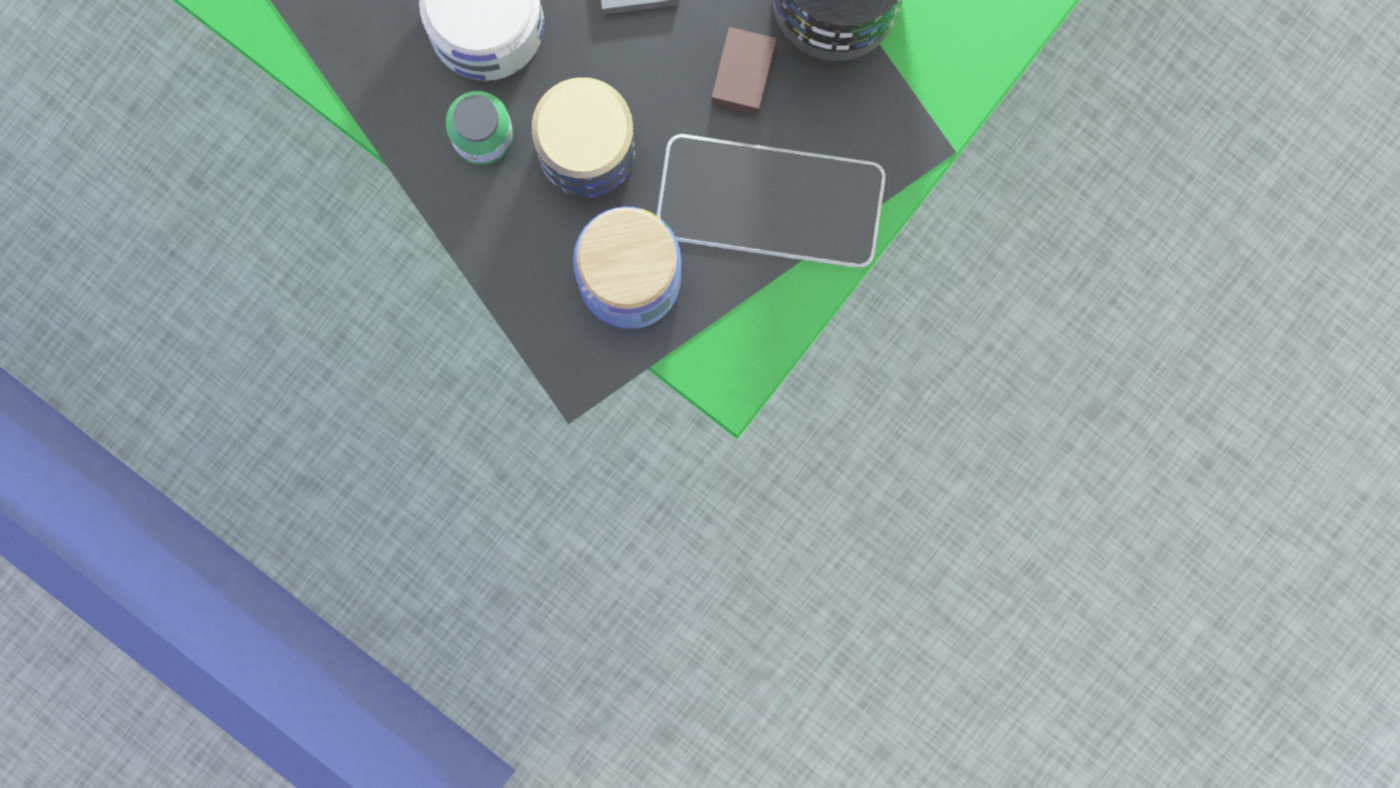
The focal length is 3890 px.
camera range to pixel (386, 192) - 3.42 metres
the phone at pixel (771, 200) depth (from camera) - 2.65 metres
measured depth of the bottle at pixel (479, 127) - 2.57 metres
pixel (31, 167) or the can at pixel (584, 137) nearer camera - the can at pixel (584, 137)
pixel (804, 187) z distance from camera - 2.65 metres
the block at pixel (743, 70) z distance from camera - 2.63 metres
